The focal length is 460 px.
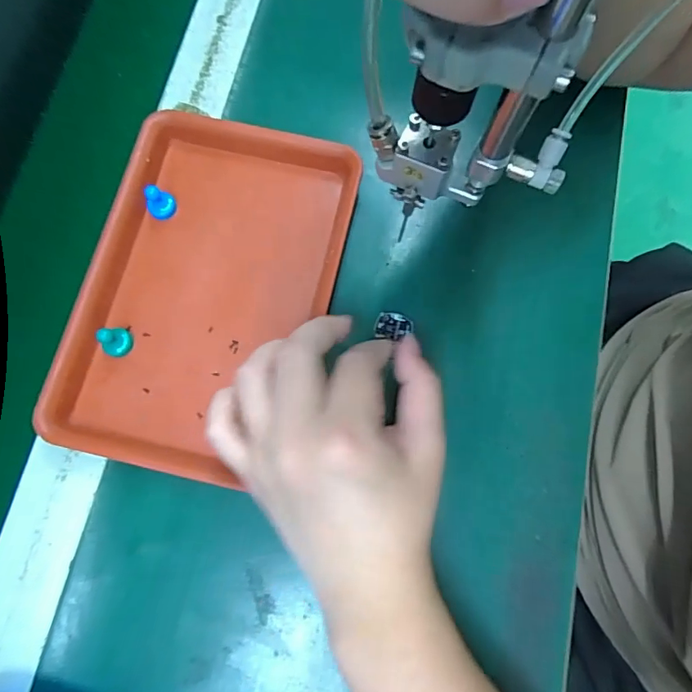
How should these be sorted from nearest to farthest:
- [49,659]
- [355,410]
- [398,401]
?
[355,410] < [398,401] < [49,659]

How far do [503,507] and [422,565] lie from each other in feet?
0.31

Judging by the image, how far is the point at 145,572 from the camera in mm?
280

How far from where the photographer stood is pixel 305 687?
0.26 metres

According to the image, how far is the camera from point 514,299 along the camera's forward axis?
1.044 feet

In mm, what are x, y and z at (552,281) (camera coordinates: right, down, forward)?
(139, -43, 312)

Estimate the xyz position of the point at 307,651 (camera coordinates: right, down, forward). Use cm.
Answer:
(-2.3, 17.7, 26.9)

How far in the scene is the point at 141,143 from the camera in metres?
0.32

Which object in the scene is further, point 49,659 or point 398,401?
point 49,659

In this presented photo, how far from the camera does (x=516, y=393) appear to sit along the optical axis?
31.1cm

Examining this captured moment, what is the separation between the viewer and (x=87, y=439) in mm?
281

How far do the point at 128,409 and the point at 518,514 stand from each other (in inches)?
9.98

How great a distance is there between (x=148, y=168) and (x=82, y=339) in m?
0.13

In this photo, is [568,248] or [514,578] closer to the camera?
[514,578]

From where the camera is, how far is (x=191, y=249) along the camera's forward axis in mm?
323

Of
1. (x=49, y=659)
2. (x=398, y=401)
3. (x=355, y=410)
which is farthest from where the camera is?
(x=49, y=659)

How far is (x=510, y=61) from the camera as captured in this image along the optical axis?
0.440 ft

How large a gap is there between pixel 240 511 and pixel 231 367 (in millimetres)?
90

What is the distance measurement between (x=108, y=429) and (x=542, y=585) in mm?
280

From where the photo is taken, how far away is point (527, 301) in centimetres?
31.7

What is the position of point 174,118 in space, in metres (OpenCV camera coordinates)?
(-0.122, -0.162, 0.330)

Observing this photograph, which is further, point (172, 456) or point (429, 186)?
point (172, 456)

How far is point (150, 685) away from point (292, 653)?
84 millimetres
